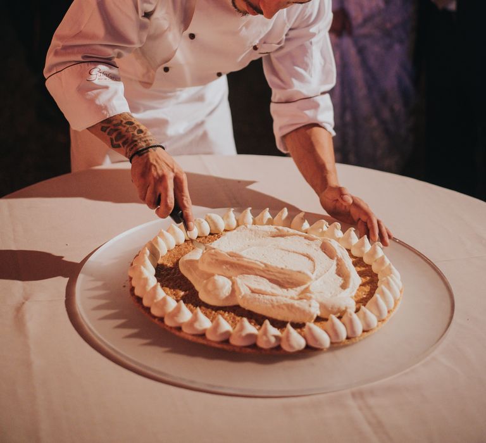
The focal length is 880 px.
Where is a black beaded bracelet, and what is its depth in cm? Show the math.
Position in the image: (144, 150)
Edge pixels: (128, 159), (161, 144)
Apparent span = sqrt((161 - 128)**2 + (159 - 144)**2) = 36 px
Real span ~ 6.5 cm
Depth = focal length * real span / apparent span = 880 * 6.5 / 36 = 158.9 cm
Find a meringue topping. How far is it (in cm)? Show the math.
Position in the image: (275, 273)
Edge pixels: (179, 261), (359, 283)
Apparent span = sqrt((359 - 179)**2 + (283 - 261)**2) = 181 px
Real span ~ 30.1 cm
Depth = focal length * real span / apparent span = 880 * 30.1 / 181 = 146.3 cm
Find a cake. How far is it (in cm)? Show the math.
Position in the image: (265, 282)
Edge pixels: (128, 274), (402, 290)
Apparent span = sqrt((402 - 128)**2 + (290 - 274)**2) = 274 px
Real span ~ 45.0 cm
Depth = focal length * real span / apparent span = 880 * 45.0 / 274 = 144.5 cm
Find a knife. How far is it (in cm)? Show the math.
Position in the image: (181, 220)
Edge pixels: (173, 209), (203, 250)
Apparent span = sqrt((203 - 173)**2 + (250 - 209)**2) = 51 px
Real span ~ 9.3 cm
Depth = focal length * real span / apparent span = 880 * 9.3 / 51 = 160.5 cm
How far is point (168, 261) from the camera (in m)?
1.541
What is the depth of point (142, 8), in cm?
165.8
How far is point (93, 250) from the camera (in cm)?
160.0
